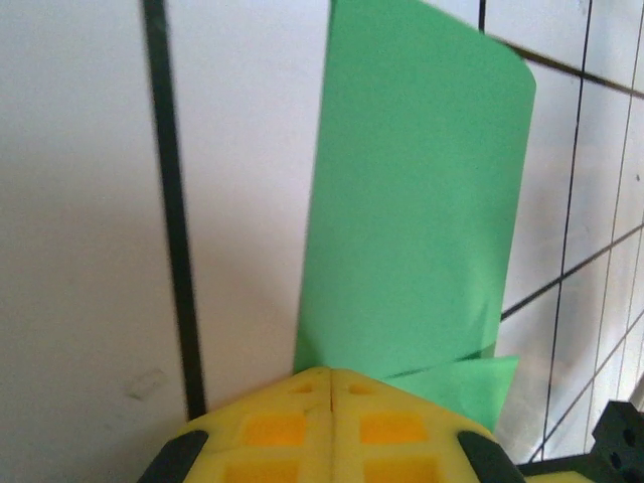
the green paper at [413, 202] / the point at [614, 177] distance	0.218 m
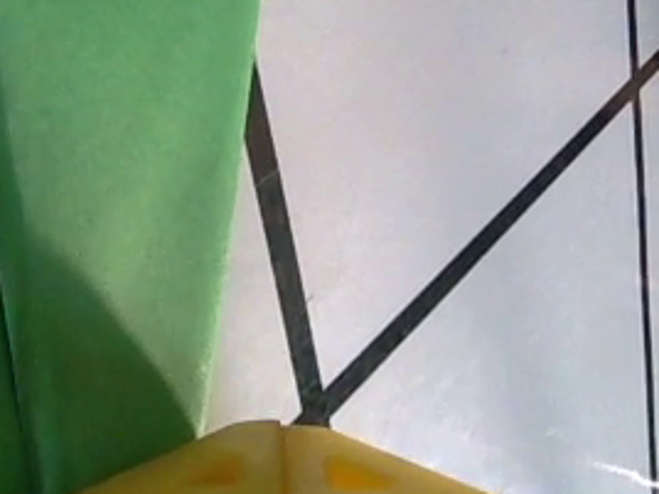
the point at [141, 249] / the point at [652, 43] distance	0.133 m
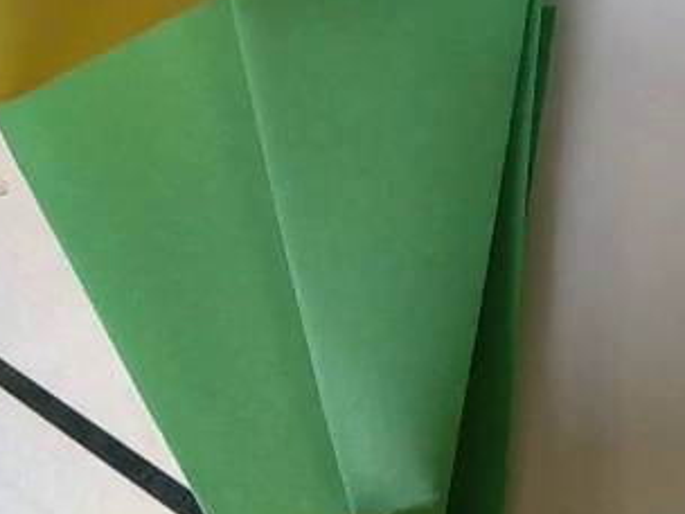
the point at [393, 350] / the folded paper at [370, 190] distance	0.016 m
